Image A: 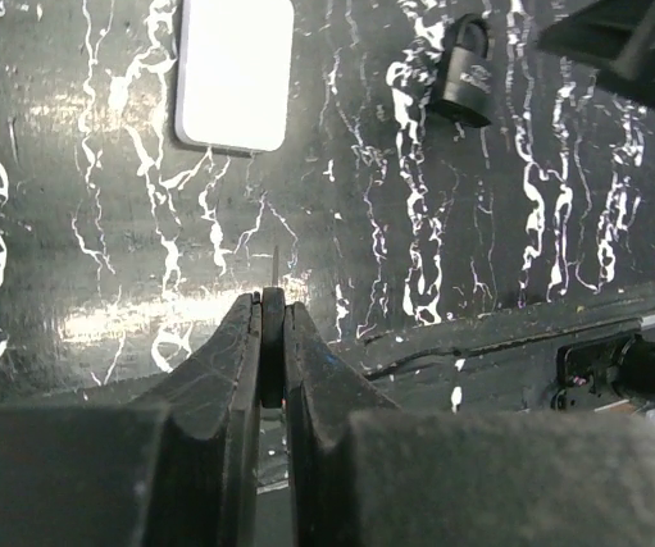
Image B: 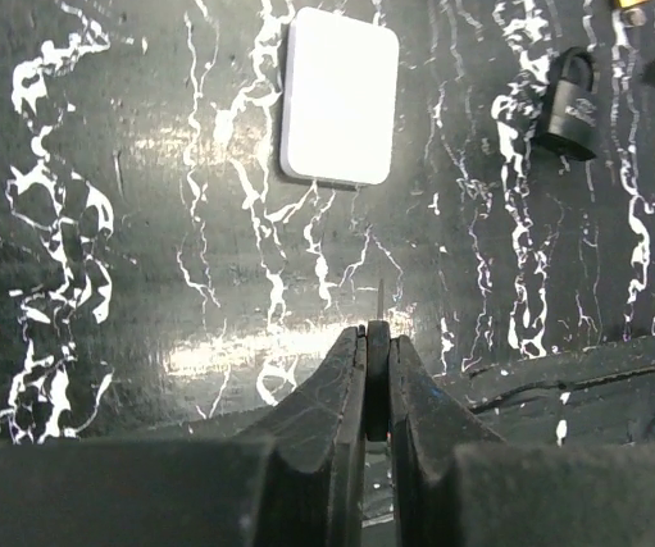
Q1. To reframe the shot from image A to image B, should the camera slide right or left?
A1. left

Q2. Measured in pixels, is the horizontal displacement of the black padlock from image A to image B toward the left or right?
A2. right

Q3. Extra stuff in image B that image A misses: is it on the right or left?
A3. left

